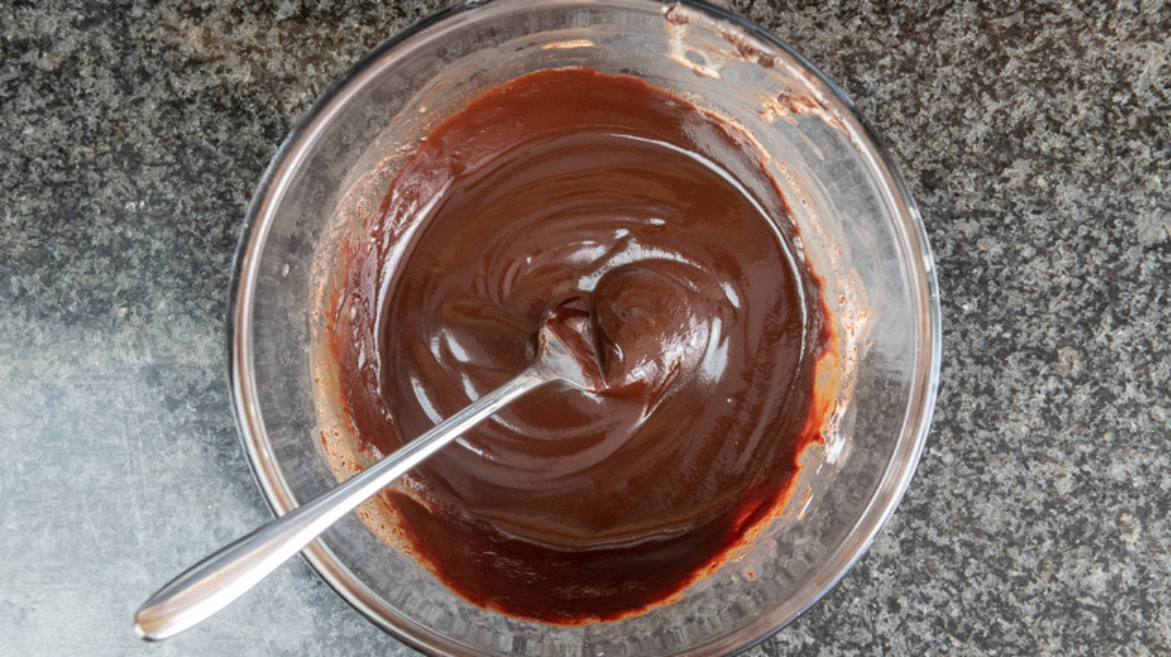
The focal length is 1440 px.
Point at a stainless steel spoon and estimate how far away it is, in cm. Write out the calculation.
Location: (355, 491)
Endpoints: (138, 635), (589, 338)
Size in pixels = sqrt((589 - 138)^2 + (635 - 338)^2) = 540 px
Physical size: about 15.5 cm
Distance = focal length * physical size / size in pixels = 1440 * 15.5 / 540 = 41.3 cm
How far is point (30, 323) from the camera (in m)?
0.543
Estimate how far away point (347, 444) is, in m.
0.492
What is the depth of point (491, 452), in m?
0.488
